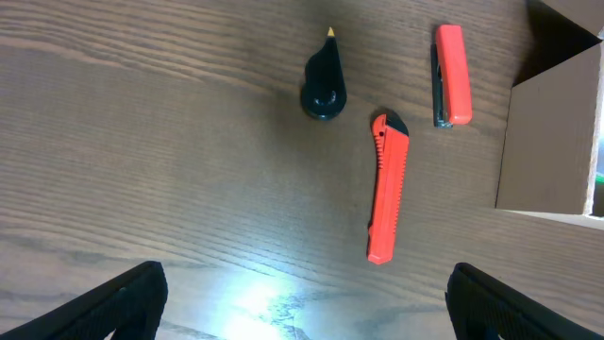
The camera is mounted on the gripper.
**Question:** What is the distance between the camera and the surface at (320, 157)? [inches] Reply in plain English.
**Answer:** 12.5 in from the camera.

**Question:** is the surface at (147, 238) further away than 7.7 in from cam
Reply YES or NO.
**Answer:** YES

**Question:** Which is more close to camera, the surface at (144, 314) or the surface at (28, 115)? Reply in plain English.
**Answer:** The surface at (144, 314) is closer.

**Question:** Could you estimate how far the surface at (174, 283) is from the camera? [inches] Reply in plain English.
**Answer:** It's 11.9 in away.

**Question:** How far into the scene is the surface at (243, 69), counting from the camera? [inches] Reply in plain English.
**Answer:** I'd estimate 12.7 in.

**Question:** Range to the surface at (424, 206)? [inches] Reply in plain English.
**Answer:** Estimated at 12.5 in.

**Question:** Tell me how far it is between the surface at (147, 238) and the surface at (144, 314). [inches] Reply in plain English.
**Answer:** Estimated: 9.8 in.

